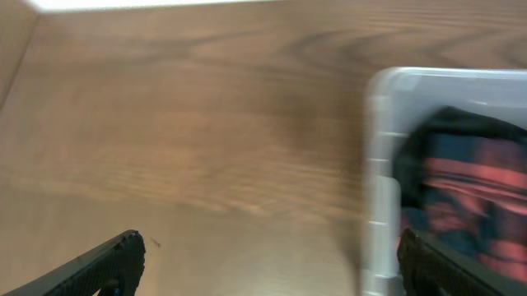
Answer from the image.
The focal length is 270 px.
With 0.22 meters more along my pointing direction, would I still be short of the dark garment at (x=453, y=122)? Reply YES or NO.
NO
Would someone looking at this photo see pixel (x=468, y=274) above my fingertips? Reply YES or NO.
NO.
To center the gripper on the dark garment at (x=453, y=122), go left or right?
Right, judging by the image.
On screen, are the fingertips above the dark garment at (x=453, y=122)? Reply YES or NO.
NO.
